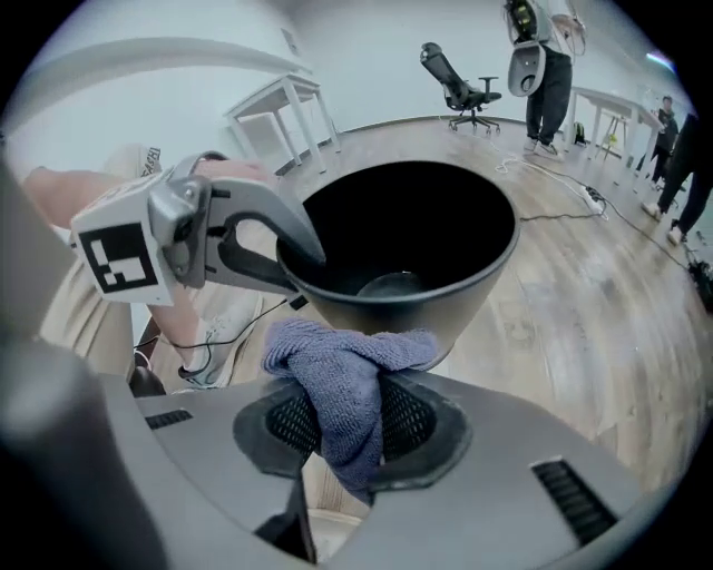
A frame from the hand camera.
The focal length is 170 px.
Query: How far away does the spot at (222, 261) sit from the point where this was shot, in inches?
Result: Estimated at 5.0 inches.
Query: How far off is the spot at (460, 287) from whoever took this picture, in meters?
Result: Estimated at 0.099 meters.
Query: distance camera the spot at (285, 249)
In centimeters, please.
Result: About 14.6 centimeters.
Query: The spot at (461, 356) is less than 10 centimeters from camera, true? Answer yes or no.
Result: No.
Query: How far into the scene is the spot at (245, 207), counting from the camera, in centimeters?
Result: Roughly 10.3 centimeters from the viewpoint.
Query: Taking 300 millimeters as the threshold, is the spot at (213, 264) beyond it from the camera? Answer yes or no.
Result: No.
